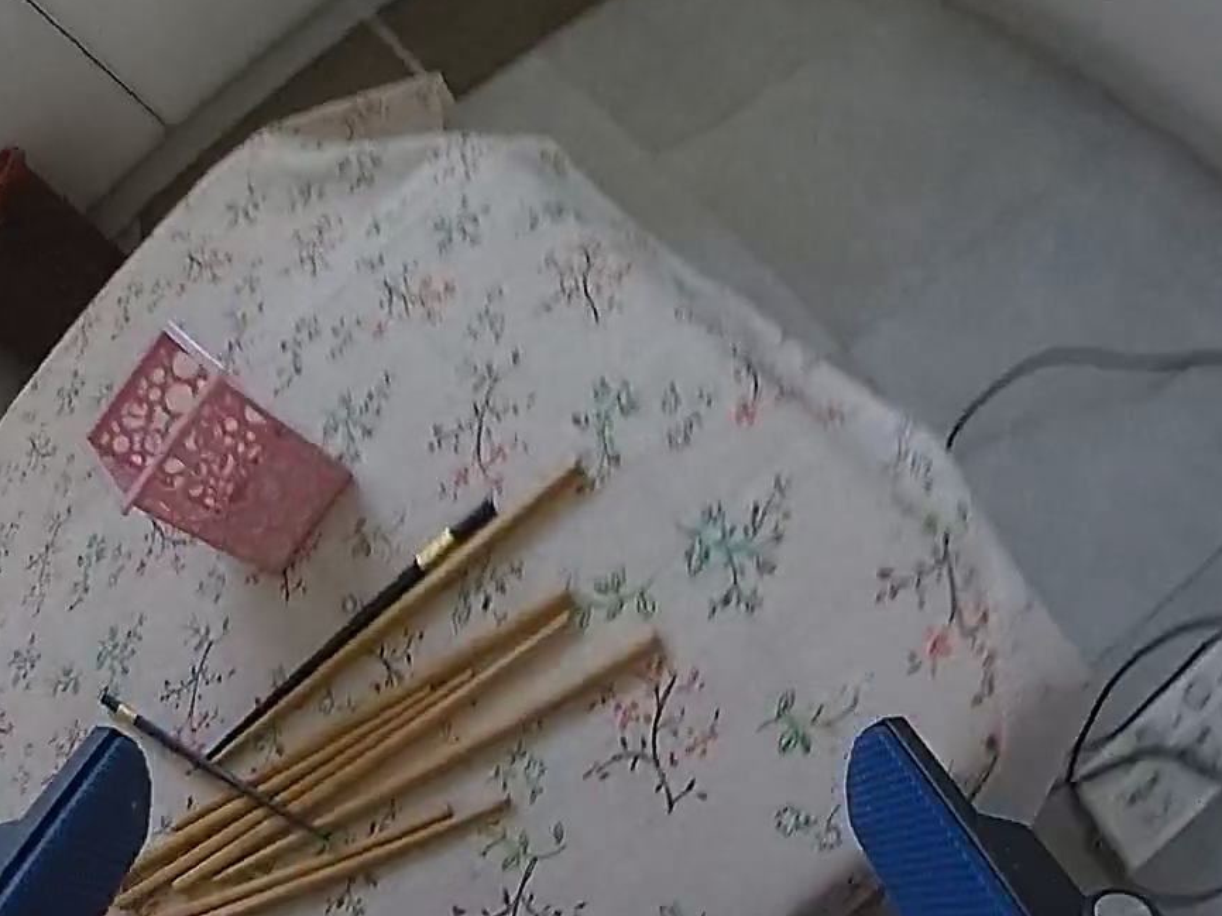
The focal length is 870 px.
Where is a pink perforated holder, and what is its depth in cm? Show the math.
Location: (189, 450)
Edges: (164, 522), (260, 405)
Size in the image = sqrt((260 - 164)**2 + (522 - 405)**2) = 151 px
Real size ~ 6.9 cm
Depth = focal length * real size / size in the image = 870 * 6.9 / 151 = 39.8 cm
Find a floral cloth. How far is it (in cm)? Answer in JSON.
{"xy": [440, 304], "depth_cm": 45.9}
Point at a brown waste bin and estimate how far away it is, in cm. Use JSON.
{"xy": [9, 260], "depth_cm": 99.8}
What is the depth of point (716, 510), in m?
0.33
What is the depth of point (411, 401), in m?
0.44
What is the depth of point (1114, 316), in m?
0.51
